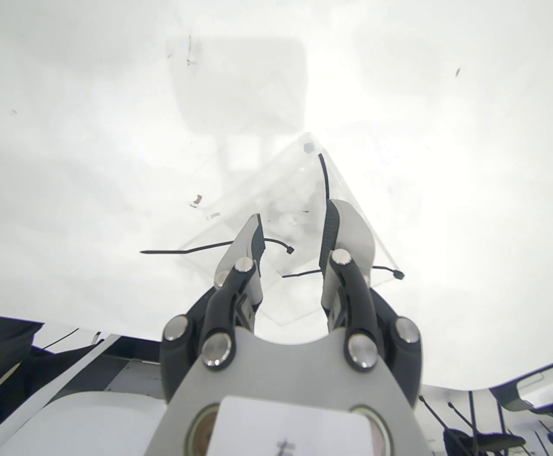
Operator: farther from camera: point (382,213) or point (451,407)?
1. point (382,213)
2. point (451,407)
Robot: 2
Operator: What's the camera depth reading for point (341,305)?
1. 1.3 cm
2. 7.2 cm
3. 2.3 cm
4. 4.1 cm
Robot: 2
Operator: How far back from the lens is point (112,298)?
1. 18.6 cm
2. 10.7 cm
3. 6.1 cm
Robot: 1
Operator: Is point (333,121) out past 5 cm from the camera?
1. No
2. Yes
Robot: 2
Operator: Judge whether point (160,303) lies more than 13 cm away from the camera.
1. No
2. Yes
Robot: 2
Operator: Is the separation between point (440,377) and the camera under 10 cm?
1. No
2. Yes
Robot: 1
